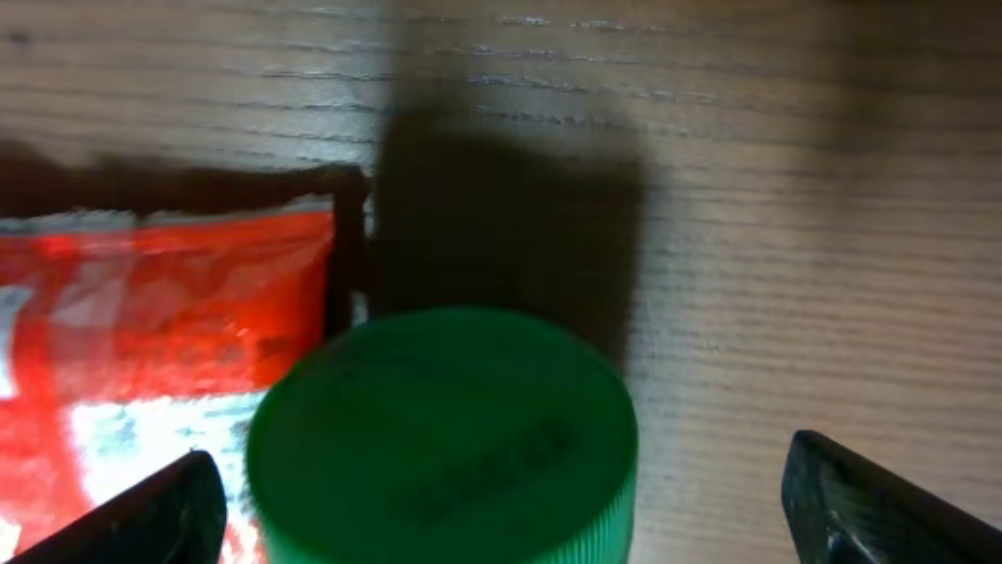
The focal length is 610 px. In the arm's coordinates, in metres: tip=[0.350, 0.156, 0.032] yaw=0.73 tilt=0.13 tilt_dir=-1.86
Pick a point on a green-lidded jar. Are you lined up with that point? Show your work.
Green-lidded jar: at (442, 444)
Spot straight below the gripper: (487, 497)
Offset right in the image: about -0.007 m
Offset up in the image: about 0.007 m
Image right, in the arm's axes = (cos(yaw), sin(yaw)) = (cos(0.73), sin(0.73)) = (0.745, 0.667)
Image up, in the arm's axes = (-sin(yaw), cos(yaw)) = (-0.667, 0.745)
Move = offset right * image right + offset up * image up = -0.007 * (0.745, 0.667) + 0.007 * (-0.667, 0.745) = (-0.010, 0.001) m
Goal = tip + move = (0.350, 0.156) + (-0.010, 0.001) = (0.340, 0.157) m
Length of the move = sqrt((-0.010)^2 + 0.001^2) = 0.010 m
Lined up (within 0.02 m)? 0.010 < 0.02, so yes
